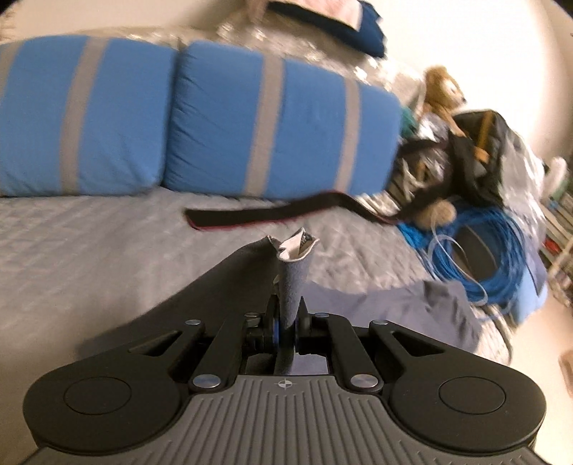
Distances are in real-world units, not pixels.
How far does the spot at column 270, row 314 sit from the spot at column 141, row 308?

10.4 in

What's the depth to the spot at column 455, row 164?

25.5 in

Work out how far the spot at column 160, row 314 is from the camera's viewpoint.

11.5 in

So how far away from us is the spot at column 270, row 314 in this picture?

4.4 in

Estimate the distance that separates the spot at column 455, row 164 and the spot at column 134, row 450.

33.8 in

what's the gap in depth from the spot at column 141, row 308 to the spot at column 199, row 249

5.2 in

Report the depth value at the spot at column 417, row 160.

26.7 in

